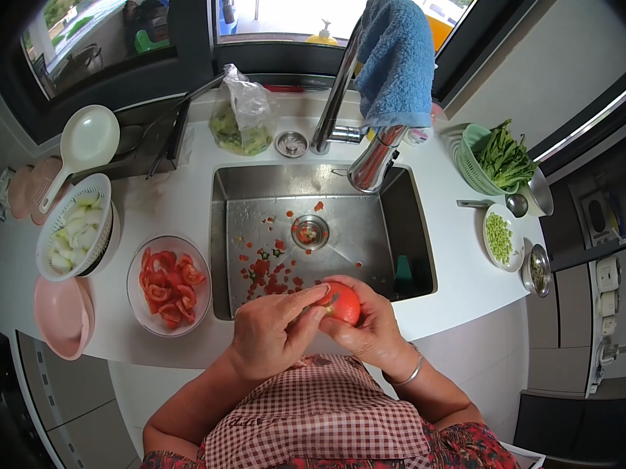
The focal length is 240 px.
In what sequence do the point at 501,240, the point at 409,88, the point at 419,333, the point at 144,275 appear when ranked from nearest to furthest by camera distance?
1. the point at 409,88
2. the point at 144,275
3. the point at 419,333
4. the point at 501,240

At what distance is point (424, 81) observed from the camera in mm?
169

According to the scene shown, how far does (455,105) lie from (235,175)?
2.633ft

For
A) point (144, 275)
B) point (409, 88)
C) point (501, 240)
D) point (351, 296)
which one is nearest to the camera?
point (409, 88)

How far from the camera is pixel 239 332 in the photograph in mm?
276

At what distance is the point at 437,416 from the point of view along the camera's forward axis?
10.50 inches

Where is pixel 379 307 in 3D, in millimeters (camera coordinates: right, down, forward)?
(81, 89, 278)

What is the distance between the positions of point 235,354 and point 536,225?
119.5cm

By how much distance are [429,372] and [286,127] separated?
0.65 m

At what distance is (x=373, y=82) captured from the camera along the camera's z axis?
0.729 ft

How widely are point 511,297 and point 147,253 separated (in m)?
1.04

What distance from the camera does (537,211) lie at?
2.035 ft

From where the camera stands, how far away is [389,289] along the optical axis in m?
0.79

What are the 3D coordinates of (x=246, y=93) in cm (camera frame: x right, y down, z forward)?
(-12.3, -25.5, 37.1)

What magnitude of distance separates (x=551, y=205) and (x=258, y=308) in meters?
1.17

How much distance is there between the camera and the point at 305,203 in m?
0.84

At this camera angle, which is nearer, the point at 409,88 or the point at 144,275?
the point at 409,88

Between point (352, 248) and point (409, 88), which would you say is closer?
point (409, 88)

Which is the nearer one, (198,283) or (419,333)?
(198,283)

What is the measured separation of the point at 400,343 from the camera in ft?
0.88

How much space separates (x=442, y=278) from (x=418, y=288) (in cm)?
10.9

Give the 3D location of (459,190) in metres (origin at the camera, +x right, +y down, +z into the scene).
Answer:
(0.463, -0.144, 0.657)

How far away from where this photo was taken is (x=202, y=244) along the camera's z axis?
0.51 m
